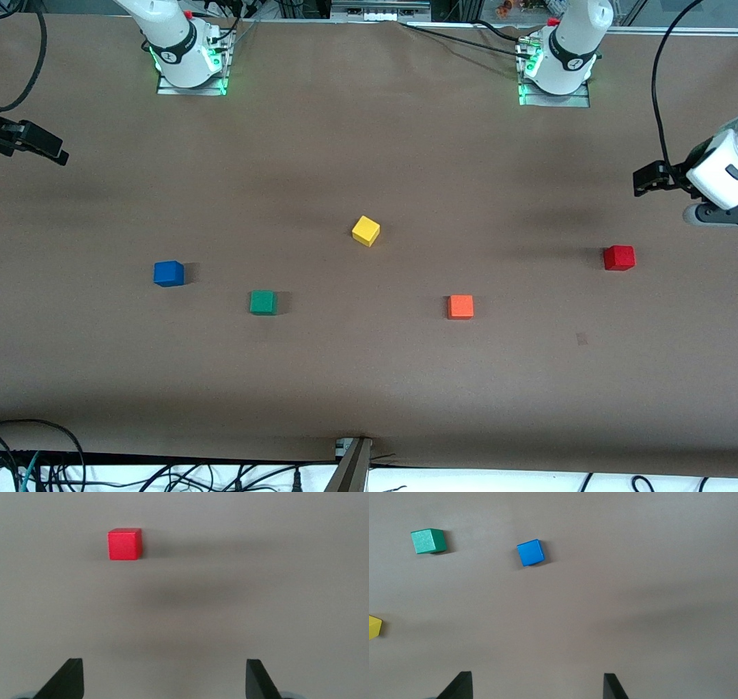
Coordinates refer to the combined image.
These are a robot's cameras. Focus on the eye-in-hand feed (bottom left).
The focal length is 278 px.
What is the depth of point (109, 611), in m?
0.550
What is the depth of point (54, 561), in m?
0.528
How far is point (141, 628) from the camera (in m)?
0.556
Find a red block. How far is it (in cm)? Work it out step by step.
Pixel: (126, 544)
Endpoints: (108, 544), (143, 544)
Size in the image = 143 - 108 = 35 px
True size: about 6.2 cm
Distance from the camera = focal length * true size / size in the image = 278 * 6.2 / 35 = 49.2 cm
